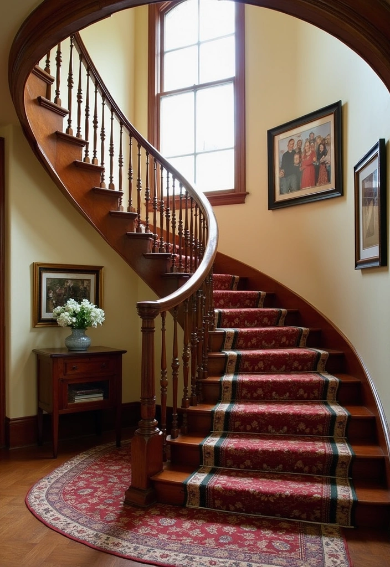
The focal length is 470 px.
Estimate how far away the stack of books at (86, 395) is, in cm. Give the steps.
Edge pixels: (68, 397), (103, 394)
Actual size ≈ 28.2 cm
Size in pixels = √((103 - 68)² + (397 - 394)²) = 35 px
Distance from the camera = focal length × actual size / size in pixels = 470 × 28.2 / 35 = 378.7 cm
